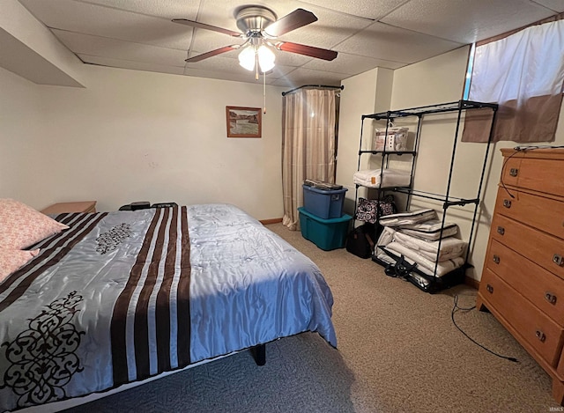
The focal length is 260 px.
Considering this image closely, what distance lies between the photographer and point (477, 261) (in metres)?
2.42

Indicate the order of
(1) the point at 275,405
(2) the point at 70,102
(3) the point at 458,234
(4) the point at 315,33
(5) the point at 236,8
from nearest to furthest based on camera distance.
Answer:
(1) the point at 275,405
(5) the point at 236,8
(4) the point at 315,33
(3) the point at 458,234
(2) the point at 70,102

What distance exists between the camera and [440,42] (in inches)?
90.0

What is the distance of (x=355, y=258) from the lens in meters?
3.11

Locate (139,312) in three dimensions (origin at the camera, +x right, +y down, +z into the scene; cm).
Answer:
(-60, 45, 109)

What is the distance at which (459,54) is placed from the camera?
7.93 ft

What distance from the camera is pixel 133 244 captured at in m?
1.77

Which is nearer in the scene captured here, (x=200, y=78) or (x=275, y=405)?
(x=275, y=405)

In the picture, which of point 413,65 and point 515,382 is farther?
point 413,65

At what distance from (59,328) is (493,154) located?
3.10 m

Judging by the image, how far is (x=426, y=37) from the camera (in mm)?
2178

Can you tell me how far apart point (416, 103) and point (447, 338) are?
237 centimetres

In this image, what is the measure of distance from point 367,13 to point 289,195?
8.65 feet

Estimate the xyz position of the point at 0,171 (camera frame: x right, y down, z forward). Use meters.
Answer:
(-2.49, -0.31, 2.28)

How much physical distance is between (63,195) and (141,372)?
10.1 ft

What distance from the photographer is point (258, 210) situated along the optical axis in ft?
13.9

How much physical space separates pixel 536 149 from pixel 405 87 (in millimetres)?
1749

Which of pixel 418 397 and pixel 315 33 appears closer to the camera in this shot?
pixel 418 397

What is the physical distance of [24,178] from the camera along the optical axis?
105 inches

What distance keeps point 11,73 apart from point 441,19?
3741 mm

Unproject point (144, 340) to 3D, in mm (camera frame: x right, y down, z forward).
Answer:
(-582, 565, 1089)

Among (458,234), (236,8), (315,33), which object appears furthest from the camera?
(458,234)

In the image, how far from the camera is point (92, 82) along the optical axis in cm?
308
